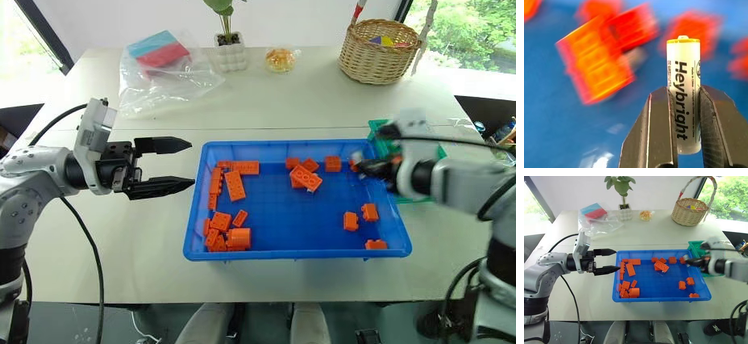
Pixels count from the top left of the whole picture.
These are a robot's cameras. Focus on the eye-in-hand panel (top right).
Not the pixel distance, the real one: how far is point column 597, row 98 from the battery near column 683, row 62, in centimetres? 11.4 centimetres.
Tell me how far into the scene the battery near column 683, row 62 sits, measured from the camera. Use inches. 3.6 inches.
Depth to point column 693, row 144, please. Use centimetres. 9.6 centimetres.
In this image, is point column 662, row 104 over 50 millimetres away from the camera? Yes.
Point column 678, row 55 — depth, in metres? 0.091 metres.
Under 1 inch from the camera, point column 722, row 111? No.
